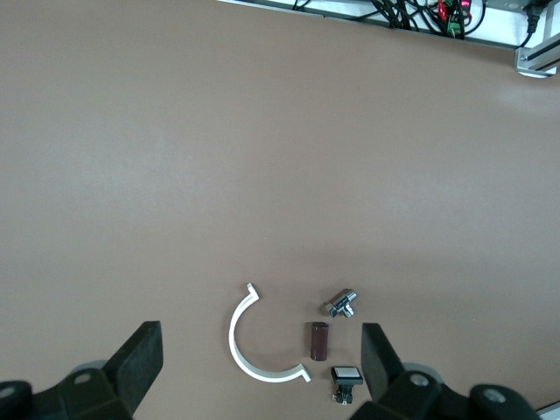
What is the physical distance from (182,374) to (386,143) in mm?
552

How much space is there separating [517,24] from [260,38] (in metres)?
0.493

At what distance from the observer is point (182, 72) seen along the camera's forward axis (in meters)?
0.583

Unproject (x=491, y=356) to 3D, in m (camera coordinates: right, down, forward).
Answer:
(0.402, 0.275, 0.647)

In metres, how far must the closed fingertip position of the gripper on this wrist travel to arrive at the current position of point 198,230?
0.448

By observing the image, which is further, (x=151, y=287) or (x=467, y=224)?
(x=467, y=224)

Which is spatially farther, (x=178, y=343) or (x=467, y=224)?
(x=467, y=224)

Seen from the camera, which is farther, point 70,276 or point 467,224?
point 467,224

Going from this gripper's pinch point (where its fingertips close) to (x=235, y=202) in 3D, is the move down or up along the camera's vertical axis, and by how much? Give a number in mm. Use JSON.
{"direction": "up", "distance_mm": 82}

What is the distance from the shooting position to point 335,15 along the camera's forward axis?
2.004ft

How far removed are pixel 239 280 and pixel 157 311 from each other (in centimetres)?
15.0

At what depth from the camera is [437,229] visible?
0.633 m

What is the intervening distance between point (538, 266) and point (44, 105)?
946 millimetres

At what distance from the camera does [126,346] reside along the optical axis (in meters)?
0.125

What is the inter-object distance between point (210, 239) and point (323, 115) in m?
0.298

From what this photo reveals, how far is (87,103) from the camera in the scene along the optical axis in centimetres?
56.8

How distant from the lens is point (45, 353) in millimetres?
568

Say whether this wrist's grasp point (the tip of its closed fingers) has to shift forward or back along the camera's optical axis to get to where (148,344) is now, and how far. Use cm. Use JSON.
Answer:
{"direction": "back", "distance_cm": 3.0}

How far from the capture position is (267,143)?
600 mm

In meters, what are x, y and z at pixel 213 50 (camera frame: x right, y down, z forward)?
(-0.122, -0.285, 0.588)

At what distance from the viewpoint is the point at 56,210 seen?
22.29 inches

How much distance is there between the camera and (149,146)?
0.580 m

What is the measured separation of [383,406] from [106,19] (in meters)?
0.694

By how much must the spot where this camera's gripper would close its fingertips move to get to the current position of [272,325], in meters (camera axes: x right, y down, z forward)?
(-0.008, 0.138, 0.440)

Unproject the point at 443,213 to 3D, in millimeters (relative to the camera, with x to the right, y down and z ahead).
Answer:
(301, -1, 634)
